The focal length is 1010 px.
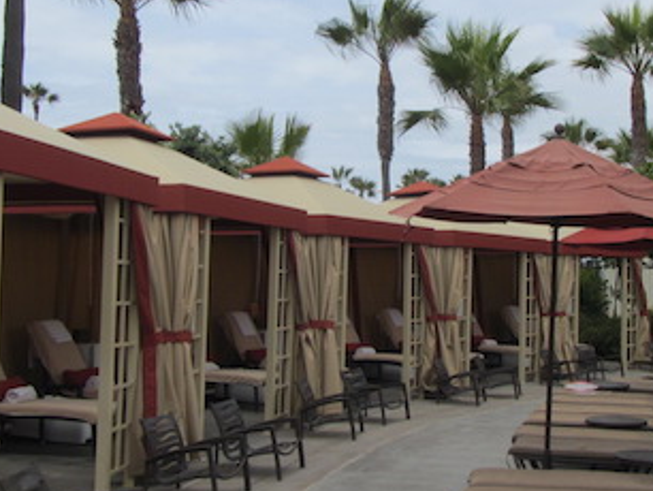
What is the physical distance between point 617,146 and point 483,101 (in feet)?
54.4

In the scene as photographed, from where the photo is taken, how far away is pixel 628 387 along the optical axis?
36.5 ft

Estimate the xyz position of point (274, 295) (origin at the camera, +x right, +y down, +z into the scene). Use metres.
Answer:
(-0.56, 0.54, 11.01)

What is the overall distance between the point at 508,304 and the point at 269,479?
12.9 metres

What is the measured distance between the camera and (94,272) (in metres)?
12.6

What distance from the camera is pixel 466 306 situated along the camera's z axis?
50.7 feet

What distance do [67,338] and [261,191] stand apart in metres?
2.74

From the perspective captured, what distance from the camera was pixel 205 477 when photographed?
775 cm

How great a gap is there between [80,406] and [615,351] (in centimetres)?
1315

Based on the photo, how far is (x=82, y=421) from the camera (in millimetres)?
9517

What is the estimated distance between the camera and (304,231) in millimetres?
11500

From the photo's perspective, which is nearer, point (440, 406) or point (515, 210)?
point (515, 210)

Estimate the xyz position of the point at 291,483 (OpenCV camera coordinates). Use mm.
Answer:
(-274, 1903, 8250)

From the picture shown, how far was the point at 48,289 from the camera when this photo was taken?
12443mm

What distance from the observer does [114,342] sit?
781 centimetres

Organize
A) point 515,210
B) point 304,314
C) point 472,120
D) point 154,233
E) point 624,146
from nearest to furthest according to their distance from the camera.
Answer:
point 515,210
point 154,233
point 304,314
point 472,120
point 624,146

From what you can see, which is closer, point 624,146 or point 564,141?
point 564,141

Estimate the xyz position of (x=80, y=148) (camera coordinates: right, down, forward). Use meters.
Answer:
(-1.66, -0.66, 6.97)

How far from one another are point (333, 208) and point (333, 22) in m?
14.8

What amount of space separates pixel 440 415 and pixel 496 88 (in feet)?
44.8

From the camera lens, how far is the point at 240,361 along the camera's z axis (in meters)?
14.3

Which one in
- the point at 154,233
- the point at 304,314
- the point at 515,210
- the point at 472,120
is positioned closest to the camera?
the point at 515,210

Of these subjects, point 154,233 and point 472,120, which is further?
point 472,120
